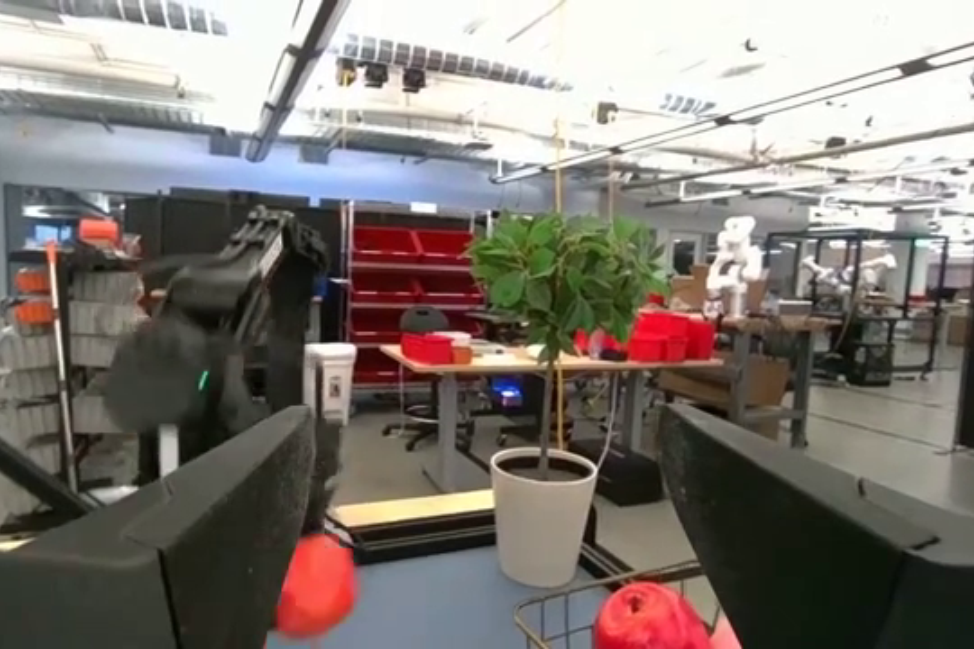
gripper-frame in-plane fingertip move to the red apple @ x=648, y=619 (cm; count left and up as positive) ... [-14.4, -27.8]
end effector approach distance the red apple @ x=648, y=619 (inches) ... 8.4
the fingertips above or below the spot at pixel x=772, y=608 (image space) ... above
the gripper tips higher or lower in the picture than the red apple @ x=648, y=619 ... higher
